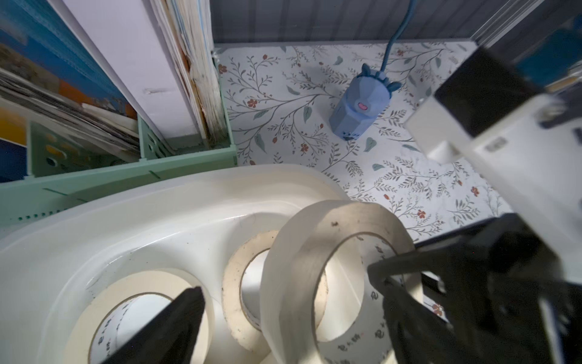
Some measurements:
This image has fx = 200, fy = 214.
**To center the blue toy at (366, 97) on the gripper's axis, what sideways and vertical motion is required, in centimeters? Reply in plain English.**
9.9 centimetres to the right and 5.9 centimetres up, roughly.

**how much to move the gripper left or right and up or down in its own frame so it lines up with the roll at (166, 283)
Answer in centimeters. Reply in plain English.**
The in-plane displacement from the gripper axis to the roll at (166, 283) amounts to 12.4 centimetres to the left and 9.0 centimetres down.

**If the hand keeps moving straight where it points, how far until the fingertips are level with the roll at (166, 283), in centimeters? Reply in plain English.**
About 7.7 centimetres.

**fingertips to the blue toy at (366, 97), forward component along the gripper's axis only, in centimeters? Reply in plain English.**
22.0 centimetres or so.

